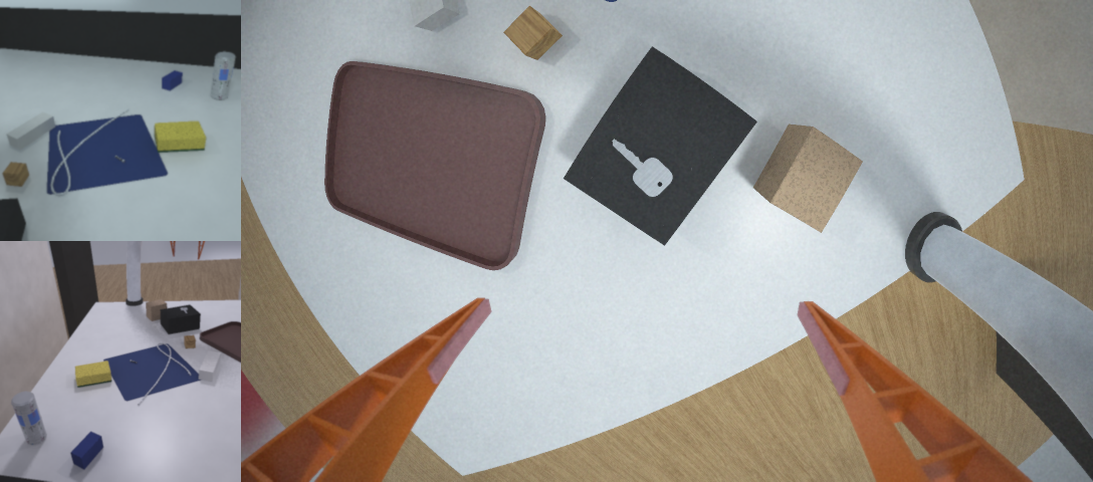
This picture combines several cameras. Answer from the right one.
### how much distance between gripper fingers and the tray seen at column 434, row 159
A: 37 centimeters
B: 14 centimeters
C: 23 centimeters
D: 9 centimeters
A

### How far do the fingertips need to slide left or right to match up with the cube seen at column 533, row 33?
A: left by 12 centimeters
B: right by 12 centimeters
A

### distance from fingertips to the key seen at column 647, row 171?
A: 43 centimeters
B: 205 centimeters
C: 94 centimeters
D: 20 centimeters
D

